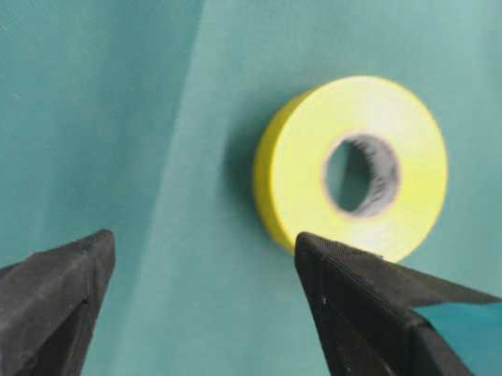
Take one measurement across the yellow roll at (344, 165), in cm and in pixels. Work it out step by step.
Actual size: about 7.6 cm
Opposite edges: (256, 158), (445, 174)
Size in pixels = sqrt((445 - 256)^2 + (174 - 158)^2) = 190 px
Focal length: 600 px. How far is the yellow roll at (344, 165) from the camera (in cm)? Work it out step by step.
Distance from the camera = focal length * actual size / size in pixels = 600 * 7.6 / 190 = 24.0 cm
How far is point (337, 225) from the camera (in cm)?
22.6
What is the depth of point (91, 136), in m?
0.22
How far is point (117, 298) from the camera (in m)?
0.23
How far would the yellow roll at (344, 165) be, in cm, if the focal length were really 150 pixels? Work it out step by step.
Distance from the camera = focal length * actual size / size in pixels = 150 * 7.6 / 190 = 6.0 cm
